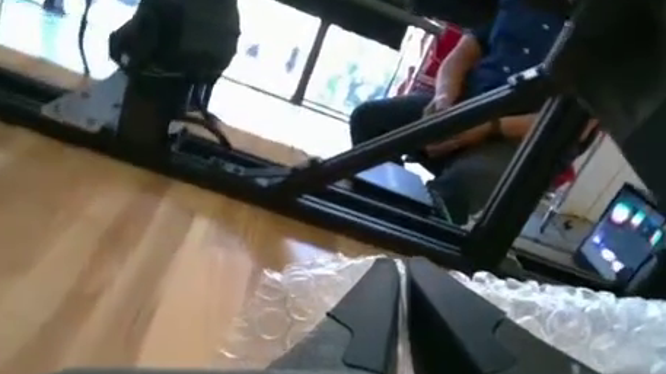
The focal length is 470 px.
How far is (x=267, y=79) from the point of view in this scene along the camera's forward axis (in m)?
2.978

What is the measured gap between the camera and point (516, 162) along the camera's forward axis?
18.10 inches

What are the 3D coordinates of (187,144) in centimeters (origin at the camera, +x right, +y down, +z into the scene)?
(-15.8, -4.6, 52.0)

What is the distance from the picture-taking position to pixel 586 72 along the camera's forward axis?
0.154 meters

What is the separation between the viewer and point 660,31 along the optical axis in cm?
14.6

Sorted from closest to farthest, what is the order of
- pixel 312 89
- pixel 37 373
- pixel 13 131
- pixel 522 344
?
pixel 522 344, pixel 37 373, pixel 13 131, pixel 312 89

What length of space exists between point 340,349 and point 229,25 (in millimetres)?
422

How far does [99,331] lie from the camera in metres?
0.286

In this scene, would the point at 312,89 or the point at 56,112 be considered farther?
the point at 312,89

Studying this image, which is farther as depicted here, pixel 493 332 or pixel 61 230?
pixel 61 230

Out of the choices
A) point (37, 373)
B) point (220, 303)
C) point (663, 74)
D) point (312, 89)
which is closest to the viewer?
point (663, 74)

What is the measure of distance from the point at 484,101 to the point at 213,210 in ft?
0.916

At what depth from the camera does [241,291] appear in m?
0.366

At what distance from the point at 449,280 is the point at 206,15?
0.395 m

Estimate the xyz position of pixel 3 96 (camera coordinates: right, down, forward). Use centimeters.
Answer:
(-32.3, -8.8, 47.0)

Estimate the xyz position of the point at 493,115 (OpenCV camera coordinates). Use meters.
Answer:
(0.152, -0.067, 0.444)

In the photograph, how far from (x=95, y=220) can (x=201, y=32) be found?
0.184 metres

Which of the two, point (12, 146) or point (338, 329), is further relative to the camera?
point (12, 146)

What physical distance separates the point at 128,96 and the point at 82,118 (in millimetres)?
63

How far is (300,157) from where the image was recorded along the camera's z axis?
0.613 metres

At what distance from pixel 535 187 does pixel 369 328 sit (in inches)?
17.05

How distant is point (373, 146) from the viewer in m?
0.469

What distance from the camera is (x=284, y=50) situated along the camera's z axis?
290.2 centimetres
